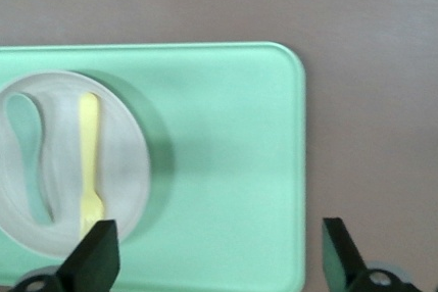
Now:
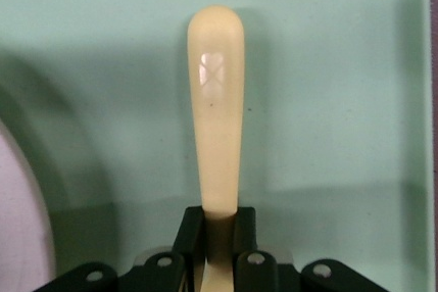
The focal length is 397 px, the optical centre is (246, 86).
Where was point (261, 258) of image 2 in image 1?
on the gripper
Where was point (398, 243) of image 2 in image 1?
[293, 180]
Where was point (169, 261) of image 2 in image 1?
on the gripper
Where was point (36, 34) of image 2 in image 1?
[150, 82]
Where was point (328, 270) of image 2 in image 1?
on the gripper
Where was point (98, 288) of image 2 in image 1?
on the gripper
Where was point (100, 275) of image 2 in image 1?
on the gripper
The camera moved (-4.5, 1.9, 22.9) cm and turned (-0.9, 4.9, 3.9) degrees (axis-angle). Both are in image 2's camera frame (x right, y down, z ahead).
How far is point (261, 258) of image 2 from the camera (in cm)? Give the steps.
Match in image 1: it moves with the camera, so can't triangulate
Depth: about 11.8 cm
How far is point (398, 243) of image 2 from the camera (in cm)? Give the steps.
Match in image 1: (293, 180)
Lens distortion: small
With the camera's turn undone = (293, 180) rotated by (0.9, -4.9, -3.9) degrees = (265, 171)
Shift in x = 265 - 398 = -133 px
Pixels from centre = 265 - 246 = 19 px
Depth = (focal length * move right - pixels from centre * move ahead) / shift = (397 * (-4.5) - 19 * 22.9) / (-133) = (-1786.5 - 435.1) / (-133) = -2221.6 / (-133) = 16.7 cm
